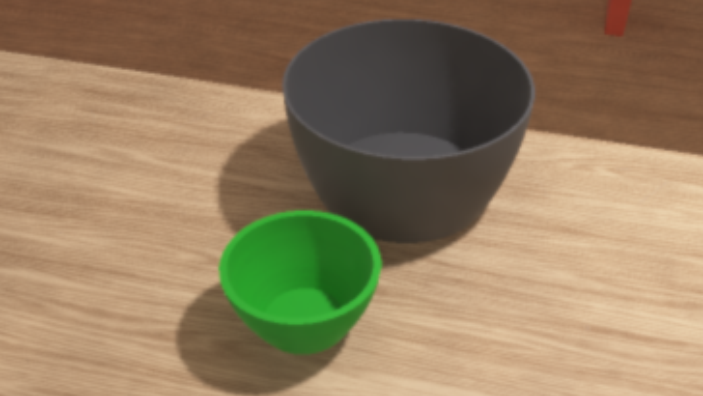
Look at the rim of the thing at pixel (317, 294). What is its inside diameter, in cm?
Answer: 8.4
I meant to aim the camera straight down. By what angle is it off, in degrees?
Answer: 50
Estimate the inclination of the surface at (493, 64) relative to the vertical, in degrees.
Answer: 5
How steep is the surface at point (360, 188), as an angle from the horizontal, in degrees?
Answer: 80
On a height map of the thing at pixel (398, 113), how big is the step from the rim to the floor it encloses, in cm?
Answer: 8.4
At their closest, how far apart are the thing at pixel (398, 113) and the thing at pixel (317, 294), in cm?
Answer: 2.2
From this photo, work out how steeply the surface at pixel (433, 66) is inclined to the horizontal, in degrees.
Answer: 79
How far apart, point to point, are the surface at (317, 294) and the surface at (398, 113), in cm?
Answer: 18.6
